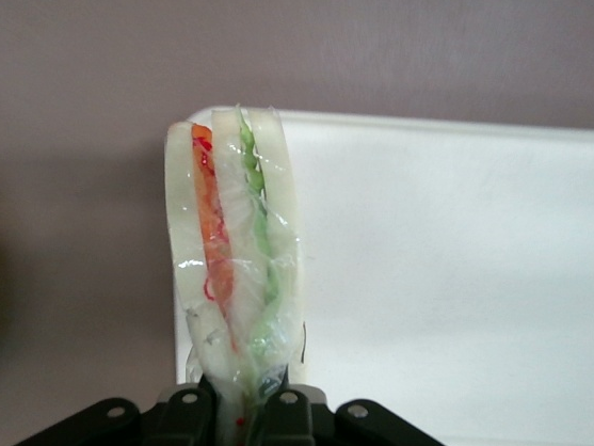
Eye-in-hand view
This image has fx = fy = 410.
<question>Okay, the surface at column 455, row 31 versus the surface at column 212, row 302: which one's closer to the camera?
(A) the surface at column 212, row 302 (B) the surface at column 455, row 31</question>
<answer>(A)</answer>
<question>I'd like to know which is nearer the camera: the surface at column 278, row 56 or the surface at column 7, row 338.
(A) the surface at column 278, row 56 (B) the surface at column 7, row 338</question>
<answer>(A)</answer>
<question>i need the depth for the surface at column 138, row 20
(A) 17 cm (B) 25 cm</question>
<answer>(B)</answer>
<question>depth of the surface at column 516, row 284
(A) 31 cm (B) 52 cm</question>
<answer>(A)</answer>
